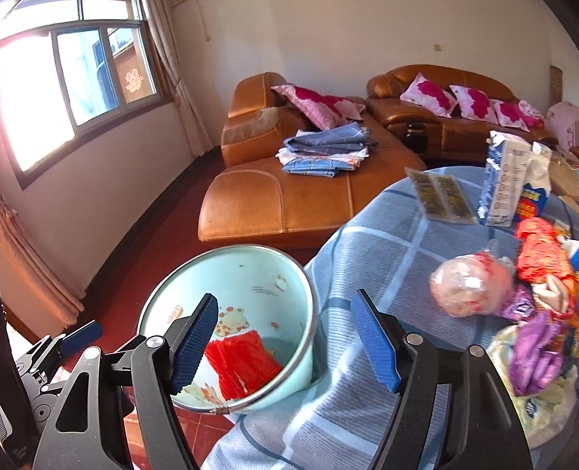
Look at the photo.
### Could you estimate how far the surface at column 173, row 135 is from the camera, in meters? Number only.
2.036

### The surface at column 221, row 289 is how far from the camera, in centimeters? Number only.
35.0

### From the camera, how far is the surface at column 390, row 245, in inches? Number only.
9.8

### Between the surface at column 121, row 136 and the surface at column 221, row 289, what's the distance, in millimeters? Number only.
1778

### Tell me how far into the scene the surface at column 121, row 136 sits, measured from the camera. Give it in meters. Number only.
1.357

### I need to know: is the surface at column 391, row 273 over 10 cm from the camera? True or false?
true

